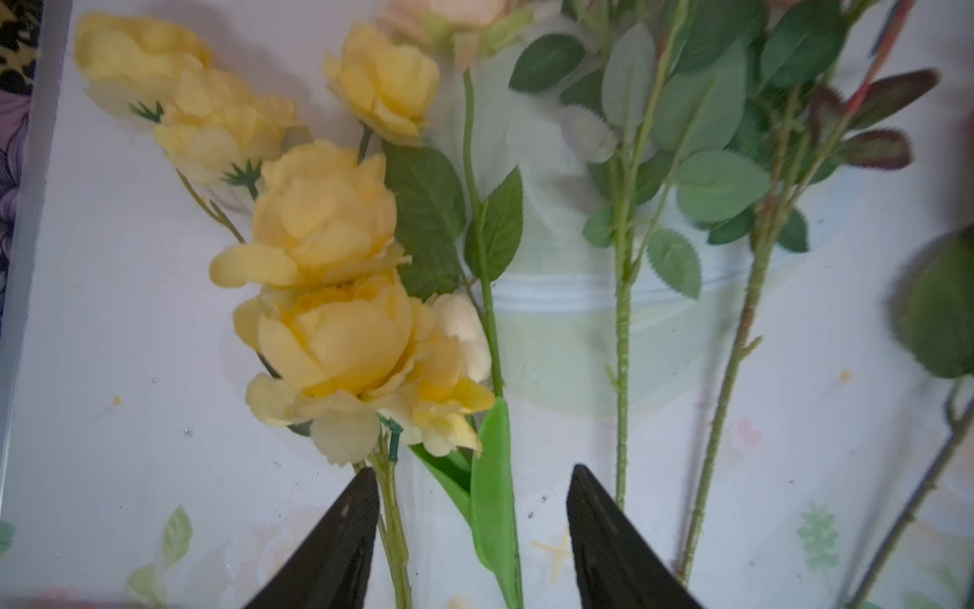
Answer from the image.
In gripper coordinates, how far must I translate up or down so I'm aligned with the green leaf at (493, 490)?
down: 6.7cm

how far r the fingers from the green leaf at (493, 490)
8.1cm

